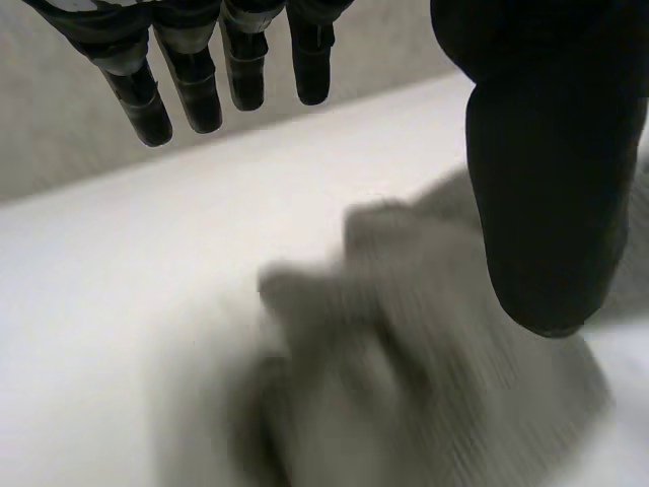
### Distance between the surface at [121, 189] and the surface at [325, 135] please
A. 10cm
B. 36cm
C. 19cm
B

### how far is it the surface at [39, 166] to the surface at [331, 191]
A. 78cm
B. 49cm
B

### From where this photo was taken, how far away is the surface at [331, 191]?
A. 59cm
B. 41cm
A

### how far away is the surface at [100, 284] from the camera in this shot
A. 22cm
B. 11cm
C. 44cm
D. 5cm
C

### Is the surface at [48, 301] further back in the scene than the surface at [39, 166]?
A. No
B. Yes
A

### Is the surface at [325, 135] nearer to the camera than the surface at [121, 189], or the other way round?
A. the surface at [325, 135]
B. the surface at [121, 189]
B

